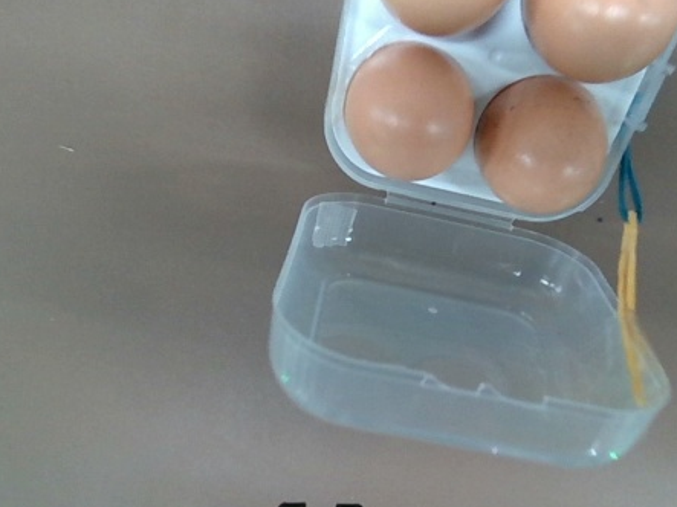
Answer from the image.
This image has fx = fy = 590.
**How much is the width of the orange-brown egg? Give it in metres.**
Best guess: 0.043 metres.

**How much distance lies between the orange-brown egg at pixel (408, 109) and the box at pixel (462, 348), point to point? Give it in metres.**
About 0.077 metres, straight-line.

